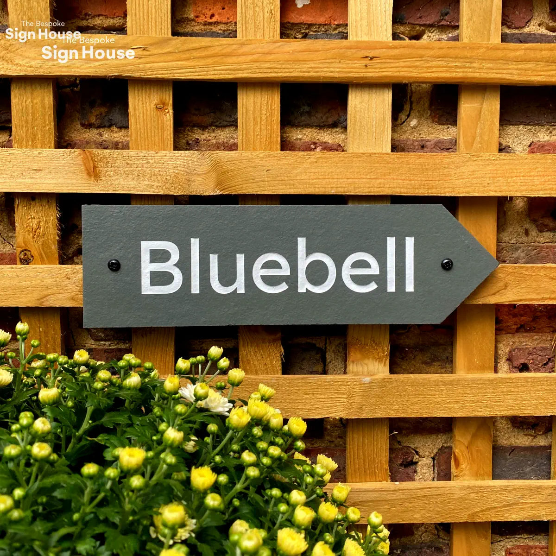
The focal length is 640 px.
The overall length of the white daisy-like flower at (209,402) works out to 4.1 cm.
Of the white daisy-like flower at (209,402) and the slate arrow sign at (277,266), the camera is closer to the white daisy-like flower.
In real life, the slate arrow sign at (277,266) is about 37.5 cm long.
